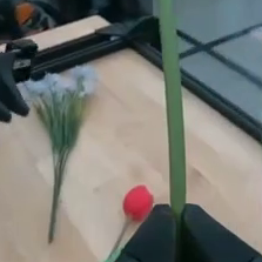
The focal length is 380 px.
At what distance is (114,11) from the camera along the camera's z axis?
238.5 cm

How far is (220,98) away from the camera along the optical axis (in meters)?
0.638

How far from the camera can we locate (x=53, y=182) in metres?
0.541

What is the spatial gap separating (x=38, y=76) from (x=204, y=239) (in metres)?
0.699

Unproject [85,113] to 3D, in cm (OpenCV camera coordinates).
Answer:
(-7.8, -2.9, 66.0)

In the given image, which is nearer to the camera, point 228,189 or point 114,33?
point 228,189

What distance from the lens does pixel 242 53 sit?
2516mm

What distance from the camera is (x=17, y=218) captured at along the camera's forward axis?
19.50 inches

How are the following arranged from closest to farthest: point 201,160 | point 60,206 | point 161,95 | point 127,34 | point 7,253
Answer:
point 7,253, point 60,206, point 201,160, point 161,95, point 127,34

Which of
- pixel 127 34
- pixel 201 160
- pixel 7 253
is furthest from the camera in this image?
pixel 127 34

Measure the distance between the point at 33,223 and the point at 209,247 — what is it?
0.445 meters

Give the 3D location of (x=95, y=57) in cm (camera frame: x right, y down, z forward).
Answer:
(-7.2, -15.2, 79.9)

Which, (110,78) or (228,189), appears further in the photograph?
(110,78)

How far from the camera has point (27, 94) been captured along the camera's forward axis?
676 mm

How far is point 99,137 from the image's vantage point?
1.993ft

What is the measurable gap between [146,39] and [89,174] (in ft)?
1.289

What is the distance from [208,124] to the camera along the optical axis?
619 millimetres

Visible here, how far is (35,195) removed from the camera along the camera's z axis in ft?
1.719

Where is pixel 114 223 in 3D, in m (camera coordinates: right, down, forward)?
(-0.021, 0.119, 0.480)

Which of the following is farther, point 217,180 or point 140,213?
point 217,180

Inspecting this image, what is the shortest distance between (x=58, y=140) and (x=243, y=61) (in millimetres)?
2069

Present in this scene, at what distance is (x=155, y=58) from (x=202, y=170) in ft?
0.984

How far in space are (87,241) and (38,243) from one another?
0.061 metres
